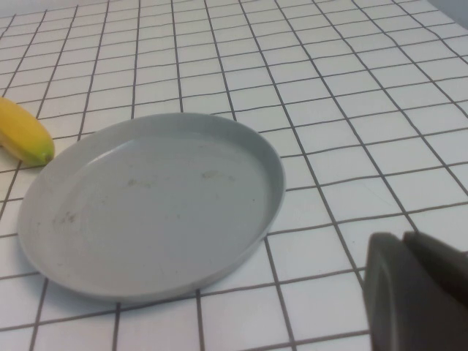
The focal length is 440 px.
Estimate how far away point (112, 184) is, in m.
0.361
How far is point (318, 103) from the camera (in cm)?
43.1
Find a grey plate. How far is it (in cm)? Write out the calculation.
Location: (146, 205)
Edges: (19, 241), (284, 175)
Size in pixels = √((284 - 19)² + (241 - 175)²) = 273 px
True size ≈ 19.0 cm
Depth = focal length · true size / size in pixels = 440 · 19.0 / 273 = 30.6 cm
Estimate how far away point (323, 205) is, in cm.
32.6
